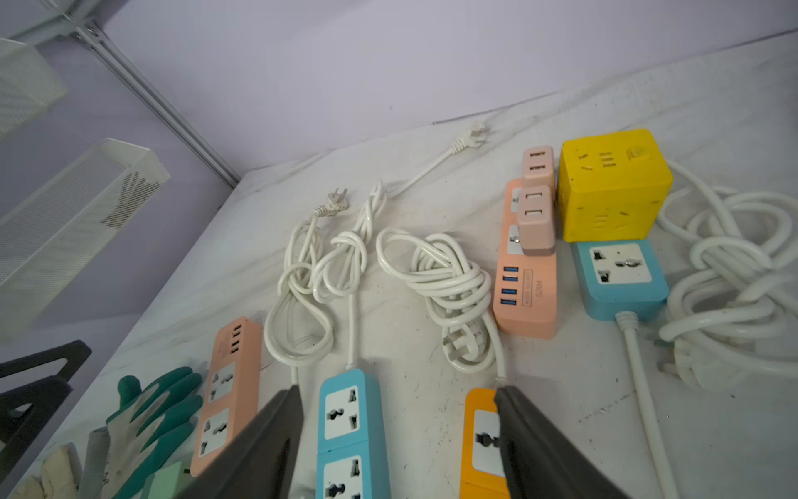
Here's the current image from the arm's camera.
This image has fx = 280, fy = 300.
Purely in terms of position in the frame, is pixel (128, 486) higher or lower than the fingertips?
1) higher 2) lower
2

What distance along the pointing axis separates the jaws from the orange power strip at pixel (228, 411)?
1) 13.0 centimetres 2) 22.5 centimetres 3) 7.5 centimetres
1

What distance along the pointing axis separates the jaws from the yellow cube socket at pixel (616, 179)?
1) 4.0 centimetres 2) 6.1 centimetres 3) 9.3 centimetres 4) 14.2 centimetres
4

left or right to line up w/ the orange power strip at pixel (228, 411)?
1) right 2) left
2

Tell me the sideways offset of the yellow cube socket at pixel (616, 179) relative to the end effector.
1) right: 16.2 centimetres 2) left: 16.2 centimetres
1

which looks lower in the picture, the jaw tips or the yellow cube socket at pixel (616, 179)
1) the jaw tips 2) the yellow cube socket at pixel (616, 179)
1

